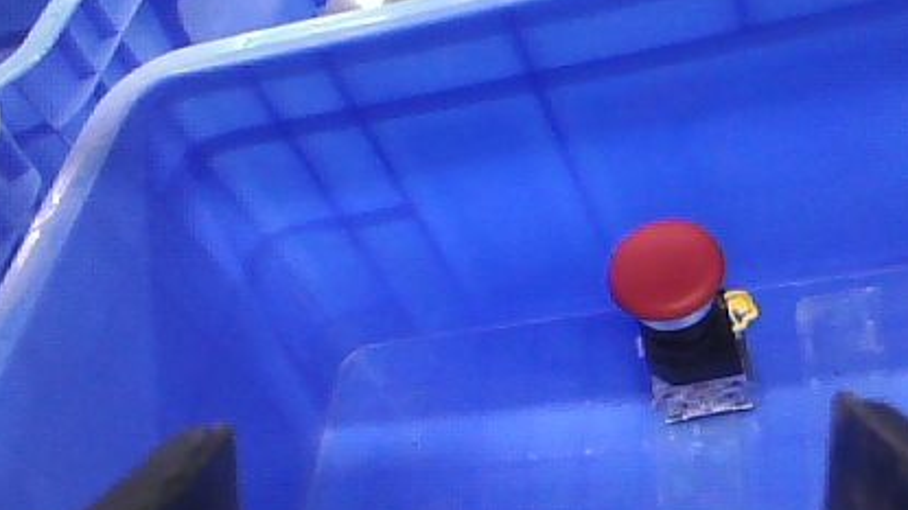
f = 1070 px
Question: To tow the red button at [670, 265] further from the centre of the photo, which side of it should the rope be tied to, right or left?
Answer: Right

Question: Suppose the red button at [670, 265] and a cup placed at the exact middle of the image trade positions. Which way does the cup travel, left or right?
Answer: Right

